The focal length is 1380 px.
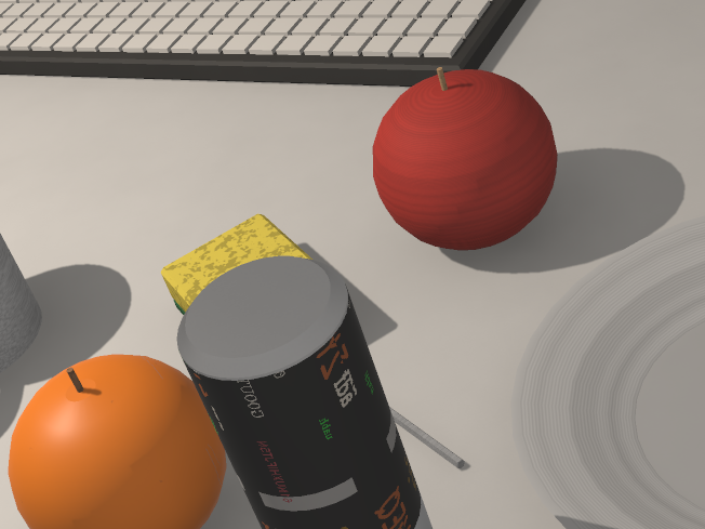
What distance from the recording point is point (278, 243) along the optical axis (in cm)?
62.0

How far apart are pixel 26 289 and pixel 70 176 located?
12.7 centimetres

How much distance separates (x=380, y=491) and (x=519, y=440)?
0.085 m

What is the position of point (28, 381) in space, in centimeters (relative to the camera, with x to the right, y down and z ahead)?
(-15.0, 5.4, 63.2)

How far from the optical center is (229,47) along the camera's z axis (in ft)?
2.629

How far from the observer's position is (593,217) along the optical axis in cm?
61.3

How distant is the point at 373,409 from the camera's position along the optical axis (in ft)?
1.365

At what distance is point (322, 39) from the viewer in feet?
2.549

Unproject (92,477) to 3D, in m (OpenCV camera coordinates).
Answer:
(-0.090, 0.074, 0.475)

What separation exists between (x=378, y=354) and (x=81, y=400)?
14.2 centimetres

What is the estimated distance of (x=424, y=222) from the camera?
1.923 ft

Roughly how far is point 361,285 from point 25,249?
20.5cm

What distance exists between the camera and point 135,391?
49.1 centimetres

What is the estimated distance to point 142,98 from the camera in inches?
32.21

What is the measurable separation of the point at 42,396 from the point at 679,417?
0.762ft

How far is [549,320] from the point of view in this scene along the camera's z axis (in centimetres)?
54.0

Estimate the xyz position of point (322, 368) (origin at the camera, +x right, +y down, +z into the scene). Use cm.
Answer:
(-0.8, 3.0, 39.2)
